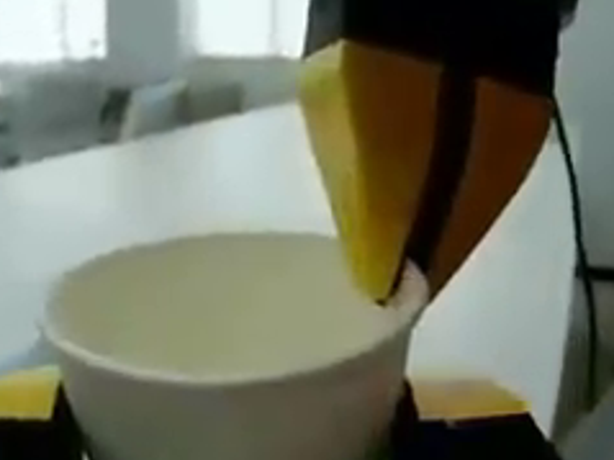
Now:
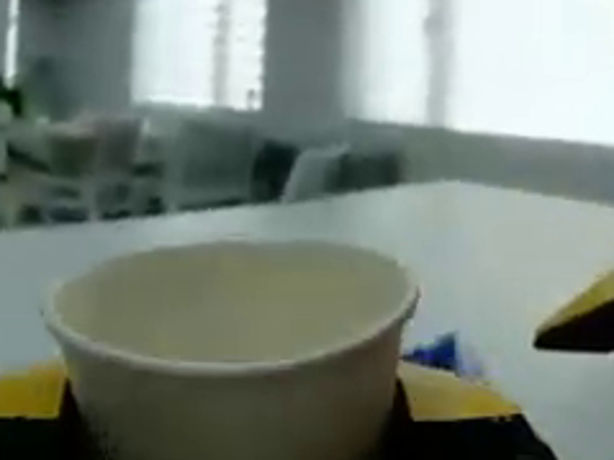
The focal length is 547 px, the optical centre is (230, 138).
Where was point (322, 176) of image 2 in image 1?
[163, 111]
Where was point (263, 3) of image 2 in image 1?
out of view
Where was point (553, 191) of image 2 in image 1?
hidden
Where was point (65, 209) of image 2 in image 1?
out of view
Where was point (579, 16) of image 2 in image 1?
out of view
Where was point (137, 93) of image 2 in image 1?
out of view
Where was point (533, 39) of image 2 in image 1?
out of view
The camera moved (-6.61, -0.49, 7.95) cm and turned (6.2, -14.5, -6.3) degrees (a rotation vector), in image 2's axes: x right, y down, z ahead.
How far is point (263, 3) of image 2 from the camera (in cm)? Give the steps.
In image 1: out of view, so can't triangulate
Depth ~ 350.4 cm
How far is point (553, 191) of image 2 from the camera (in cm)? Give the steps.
In image 1: hidden, so can't triangulate
Depth ~ 210.2 cm
